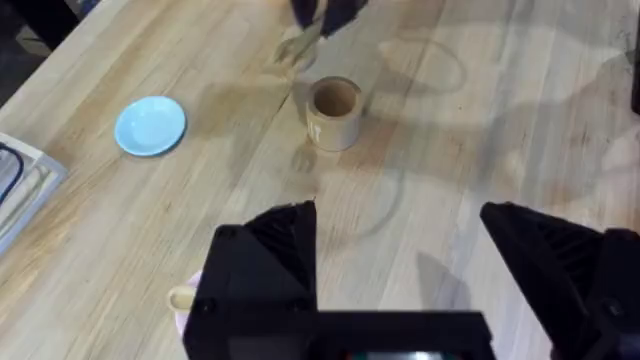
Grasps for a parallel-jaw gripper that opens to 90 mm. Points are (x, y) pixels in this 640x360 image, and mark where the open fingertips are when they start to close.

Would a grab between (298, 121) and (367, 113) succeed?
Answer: Yes

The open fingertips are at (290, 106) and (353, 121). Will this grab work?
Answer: No

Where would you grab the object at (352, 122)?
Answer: [[297, 115], [369, 117]]

